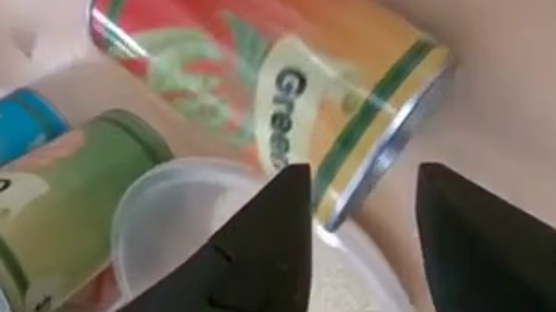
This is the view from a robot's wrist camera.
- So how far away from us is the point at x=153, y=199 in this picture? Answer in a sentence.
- I'd estimate 0.265 m.
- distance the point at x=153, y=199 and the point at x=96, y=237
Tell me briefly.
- Best guess: 0.034 m.
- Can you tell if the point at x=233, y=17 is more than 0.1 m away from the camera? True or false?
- True
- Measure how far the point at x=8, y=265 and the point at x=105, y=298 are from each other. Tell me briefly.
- Somewhere around 0.076 m.
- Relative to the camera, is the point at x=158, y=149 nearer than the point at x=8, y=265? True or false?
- False
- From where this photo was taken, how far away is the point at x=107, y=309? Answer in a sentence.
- It's 0.315 m away.
